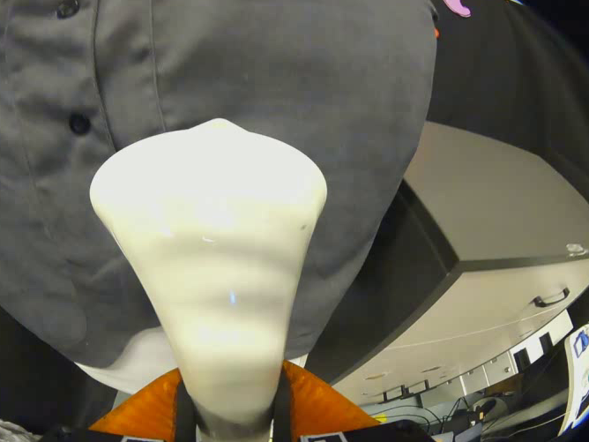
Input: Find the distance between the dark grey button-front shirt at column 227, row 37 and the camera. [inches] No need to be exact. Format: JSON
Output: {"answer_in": 5}
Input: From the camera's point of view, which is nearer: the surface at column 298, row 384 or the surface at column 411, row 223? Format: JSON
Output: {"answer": "surface at column 298, row 384"}
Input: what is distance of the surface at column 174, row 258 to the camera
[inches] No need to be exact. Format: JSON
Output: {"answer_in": 4}
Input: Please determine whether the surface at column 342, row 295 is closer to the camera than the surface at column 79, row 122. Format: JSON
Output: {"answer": false}
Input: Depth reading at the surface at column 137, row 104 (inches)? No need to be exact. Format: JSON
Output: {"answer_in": 5}
